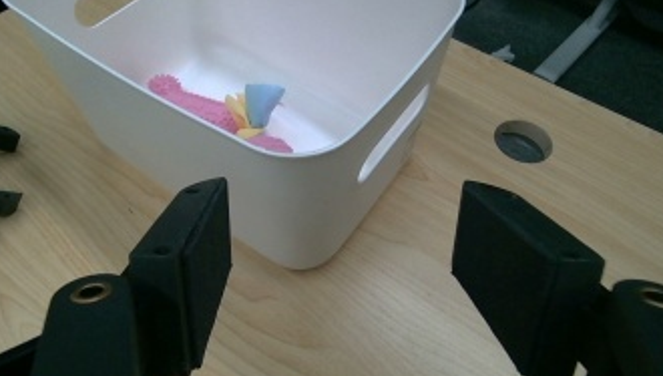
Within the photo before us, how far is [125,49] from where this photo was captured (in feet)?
1.205

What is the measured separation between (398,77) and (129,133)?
205 millimetres

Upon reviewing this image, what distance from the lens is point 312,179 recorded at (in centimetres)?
21.1

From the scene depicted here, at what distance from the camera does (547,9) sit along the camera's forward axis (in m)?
1.596

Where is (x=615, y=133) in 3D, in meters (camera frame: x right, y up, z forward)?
(0.254, 0.048, 0.405)

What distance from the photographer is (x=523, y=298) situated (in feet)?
0.259

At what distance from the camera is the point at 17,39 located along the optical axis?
1.499 feet

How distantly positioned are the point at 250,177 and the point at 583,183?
0.292m

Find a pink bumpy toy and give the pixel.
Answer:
(191, 105)

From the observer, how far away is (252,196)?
0.789ft

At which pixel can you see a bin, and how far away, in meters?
(284,198), 0.225 meters

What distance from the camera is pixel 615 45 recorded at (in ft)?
4.896

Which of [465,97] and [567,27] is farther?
[567,27]

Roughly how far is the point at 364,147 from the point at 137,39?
26.1cm

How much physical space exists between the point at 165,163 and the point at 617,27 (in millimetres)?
1737

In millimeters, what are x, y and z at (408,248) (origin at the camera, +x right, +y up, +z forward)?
(58, -46, 332)

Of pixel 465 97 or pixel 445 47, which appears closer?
pixel 445 47

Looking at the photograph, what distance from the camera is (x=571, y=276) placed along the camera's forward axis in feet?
0.234
